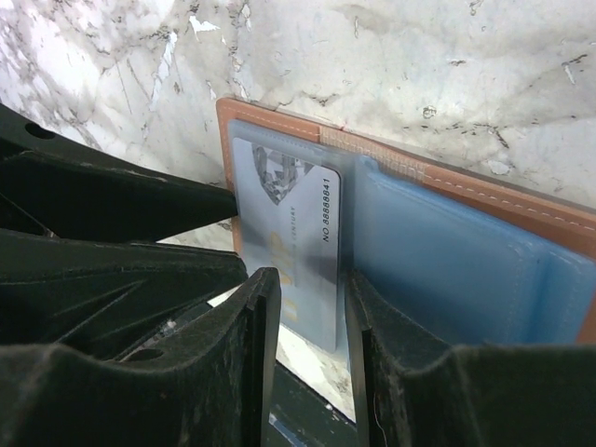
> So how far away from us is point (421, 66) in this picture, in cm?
roughly 10.3 centimeters
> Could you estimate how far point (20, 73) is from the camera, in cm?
roughly 41.0 centimeters
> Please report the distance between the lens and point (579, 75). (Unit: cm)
roughly 7.9 centimeters
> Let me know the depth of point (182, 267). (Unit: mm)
roughly 148 millimeters
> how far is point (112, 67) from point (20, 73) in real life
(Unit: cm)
roughly 23.7 centimeters
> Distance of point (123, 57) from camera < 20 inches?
yes
